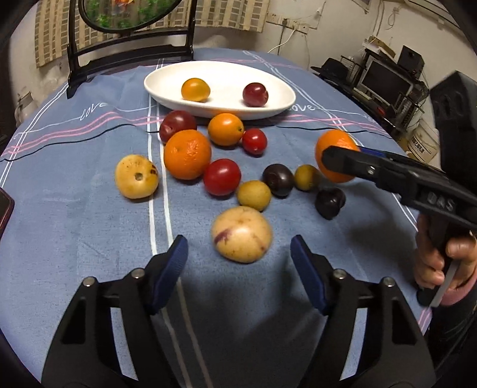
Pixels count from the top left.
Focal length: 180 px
Does the pale speckled fruit at (x=241, y=233) span less than 0.07 meters in width? Write 1 for yes and 0 for no.
1

Along the camera's depth axis, is the white dish at (x=226, y=78) closer or farther than the orange fruit at (x=187, y=151)?
farther

Relative to the white dish at (x=226, y=78), where is the pale speckled fruit at (x=241, y=233) along the camera's left/right, up/down and forward/back axes? [metres]
0.03 to the right, 0.26 down and 0.22 back

Which vertical direction in the frame gets the pale speckled fruit at (x=241, y=233) over to the orange fruit at (x=187, y=151)?
up

